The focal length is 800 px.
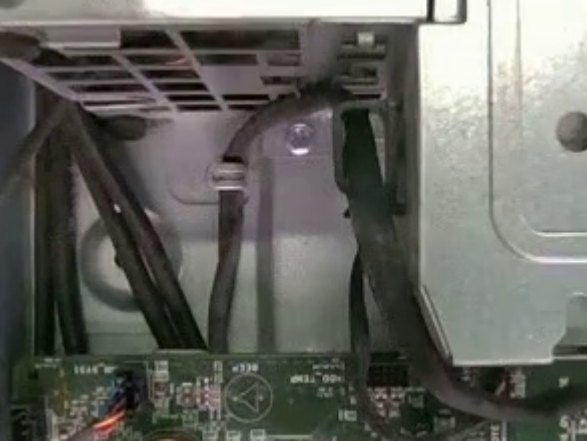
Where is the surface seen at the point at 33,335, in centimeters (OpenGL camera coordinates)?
(-7.0, -3.1, -21.7)

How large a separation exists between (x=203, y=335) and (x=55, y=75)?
0.085 metres

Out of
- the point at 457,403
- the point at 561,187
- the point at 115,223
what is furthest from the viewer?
the point at 115,223

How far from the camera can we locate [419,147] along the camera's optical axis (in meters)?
0.123

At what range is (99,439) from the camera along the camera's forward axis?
0.206m

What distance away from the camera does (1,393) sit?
0.201 meters

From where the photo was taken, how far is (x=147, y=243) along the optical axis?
0.214m

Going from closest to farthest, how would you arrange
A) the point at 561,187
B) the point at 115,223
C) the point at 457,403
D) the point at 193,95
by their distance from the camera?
the point at 561,187 < the point at 457,403 < the point at 193,95 < the point at 115,223

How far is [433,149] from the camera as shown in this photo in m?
0.122

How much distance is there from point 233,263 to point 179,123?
0.042m

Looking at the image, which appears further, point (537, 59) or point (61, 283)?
point (61, 283)

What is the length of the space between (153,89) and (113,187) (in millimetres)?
41

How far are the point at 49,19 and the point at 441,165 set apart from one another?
2.57 inches

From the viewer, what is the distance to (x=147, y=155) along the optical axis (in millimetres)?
225

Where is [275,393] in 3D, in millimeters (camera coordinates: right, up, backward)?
(-5, -45, -204)

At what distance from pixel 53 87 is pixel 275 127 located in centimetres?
6.2

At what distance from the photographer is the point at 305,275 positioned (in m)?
0.219

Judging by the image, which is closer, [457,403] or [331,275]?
[457,403]

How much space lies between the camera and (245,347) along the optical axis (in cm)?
21.9

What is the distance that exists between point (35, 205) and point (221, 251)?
5.3cm

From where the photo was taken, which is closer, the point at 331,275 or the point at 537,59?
the point at 537,59

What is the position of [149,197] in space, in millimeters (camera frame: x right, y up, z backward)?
(-40, 6, -224)

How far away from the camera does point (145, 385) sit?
0.672 feet
